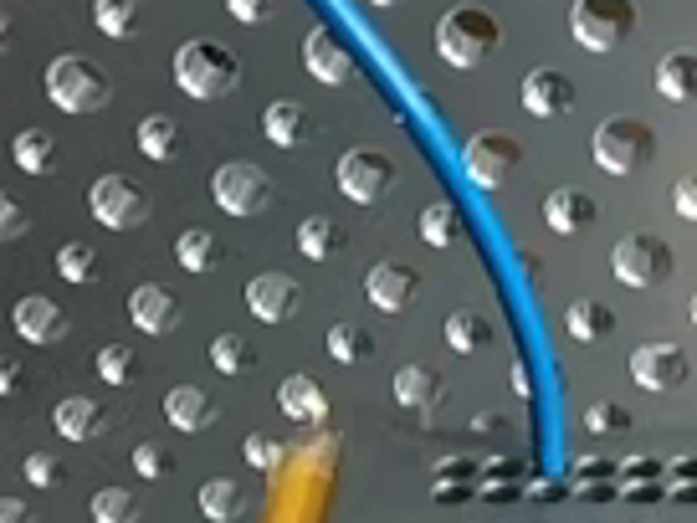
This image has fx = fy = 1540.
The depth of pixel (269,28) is 9.1 in.
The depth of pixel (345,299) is 10.0 in.
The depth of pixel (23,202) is 10.0 in.
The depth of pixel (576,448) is 4.9 in.
